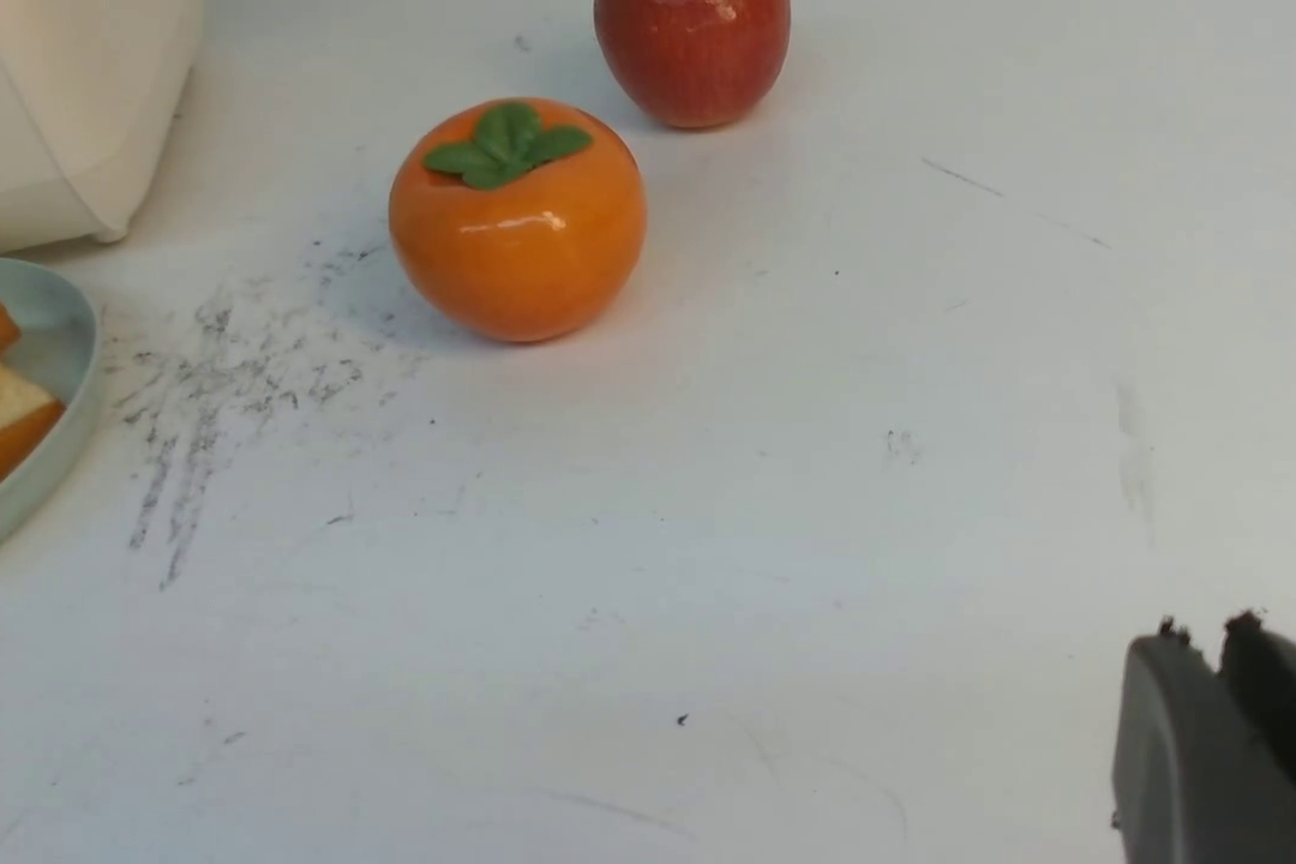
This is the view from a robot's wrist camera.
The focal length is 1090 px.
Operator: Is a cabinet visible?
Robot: no
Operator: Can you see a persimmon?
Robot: yes
